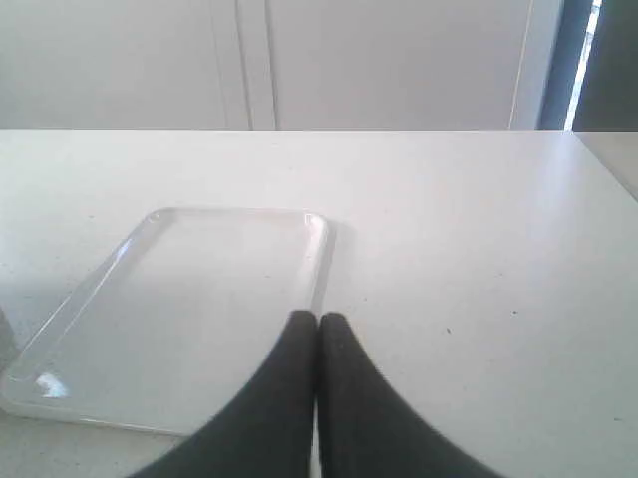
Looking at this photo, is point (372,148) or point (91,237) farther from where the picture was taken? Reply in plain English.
Point (372,148) is further away.

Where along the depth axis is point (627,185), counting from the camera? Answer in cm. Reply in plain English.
55 cm, roughly.

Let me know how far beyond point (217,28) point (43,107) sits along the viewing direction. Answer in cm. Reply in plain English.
Roughly 12 cm farther from the camera.

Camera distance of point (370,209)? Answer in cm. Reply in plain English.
The depth is 53 cm.

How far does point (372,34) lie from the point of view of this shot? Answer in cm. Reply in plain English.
It's about 76 cm away.

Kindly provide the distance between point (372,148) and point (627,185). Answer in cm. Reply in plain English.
That's roughly 30 cm.

